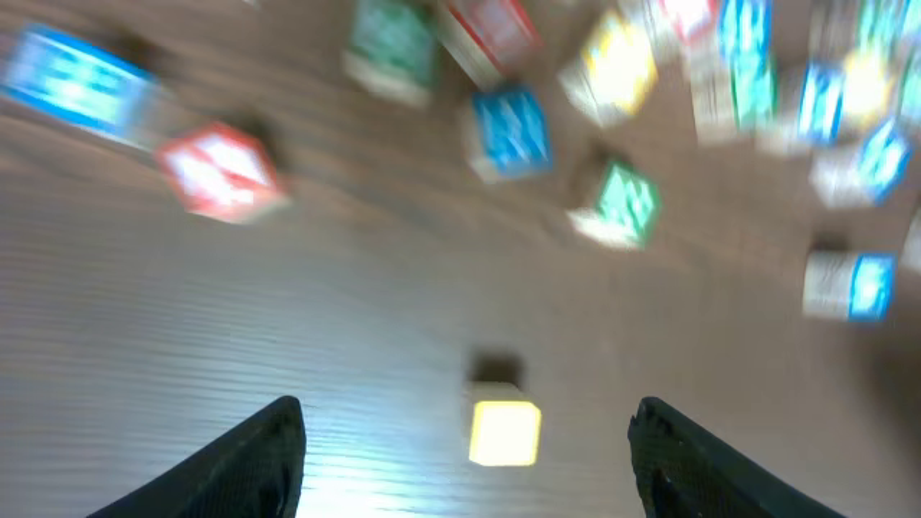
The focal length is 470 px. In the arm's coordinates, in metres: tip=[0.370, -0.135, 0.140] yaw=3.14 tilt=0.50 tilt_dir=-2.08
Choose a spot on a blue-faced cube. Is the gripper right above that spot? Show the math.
Blue-faced cube: pixel (72, 81)
Going straight down, the gripper lands at: (387, 318)
Offset right in the image: about -0.123 m
Offset up in the image: about 0.099 m
Image right, in the arm's axes = (cos(yaw), sin(yaw)) = (cos(3.14), sin(3.14)) = (-1.000, 0.002)
Image up, in the arm's axes = (-sin(yaw), cos(yaw)) = (-0.002, -1.000)
Move = offset right * image right + offset up * image up = -0.123 * (-1.000, 0.002) + 0.099 * (-0.002, -1.000) = (0.123, -0.099) m
Goal = tip + move = (0.370, -0.135) + (0.123, -0.099) = (0.493, -0.234) m
Length of the move = sqrt(0.123^2 + (-0.099)^2) = 0.158 m
Lined up (within 0.02 m)? 0.158 >= 0.02, so no
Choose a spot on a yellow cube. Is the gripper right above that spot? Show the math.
Yellow cube: pixel (507, 419)
Going straight down, the gripper lands at: (387, 318)
Offset right in the image: about 0.053 m
Offset up in the image: about -0.046 m
Image right, in the arm's axes = (cos(yaw), sin(yaw)) = (cos(3.14), sin(3.14)) = (-1.000, 0.002)
Image up, in the arm's axes = (-sin(yaw), cos(yaw)) = (-0.002, -1.000)
Move = offset right * image right + offset up * image up = 0.053 * (-1.000, 0.002) + (-0.046) * (-0.002, -1.000) = (-0.053, 0.046) m
Goal = tip + move = (0.370, -0.135) + (-0.053, 0.046) = (0.317, -0.089) m
Length of the move = sqrt((-0.053)^2 + 0.046^2) = 0.070 m
Lined up (within 0.02 m)? 0.070 >= 0.02, so no
